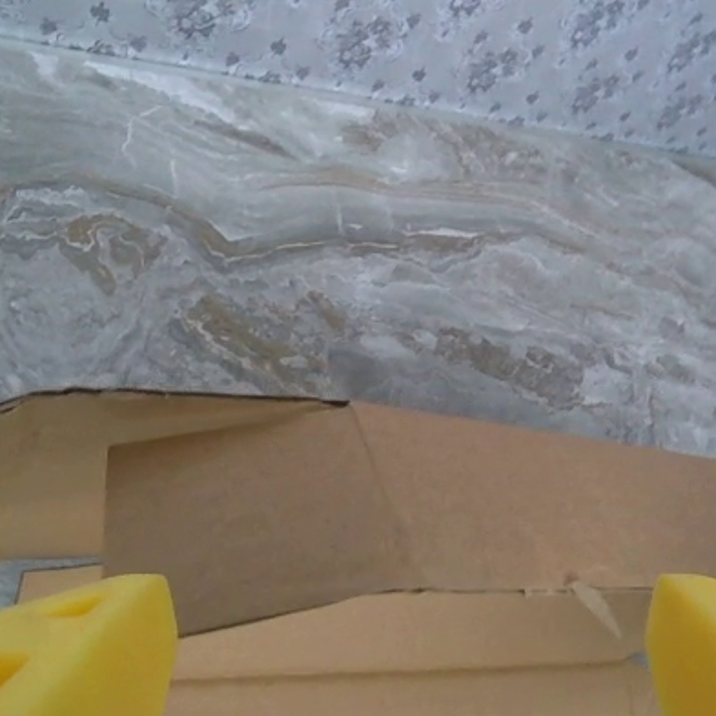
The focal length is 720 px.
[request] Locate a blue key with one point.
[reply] I can't spot any blue key.
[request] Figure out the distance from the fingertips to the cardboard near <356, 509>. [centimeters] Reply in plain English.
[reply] About 4 centimeters from the cardboard near <356, 509>.
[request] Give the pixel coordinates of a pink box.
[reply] I don't see any pink box in this image.
